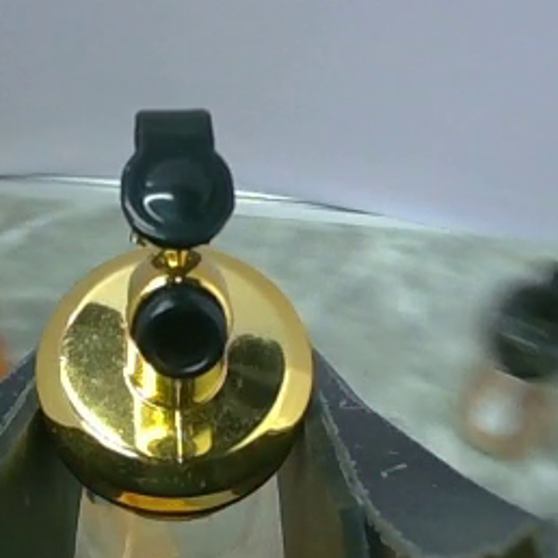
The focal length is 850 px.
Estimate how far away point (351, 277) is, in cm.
63.0
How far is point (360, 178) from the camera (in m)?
0.654
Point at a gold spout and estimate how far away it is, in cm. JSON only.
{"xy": [171, 366], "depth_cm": 10.8}
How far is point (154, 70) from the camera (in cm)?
61.0
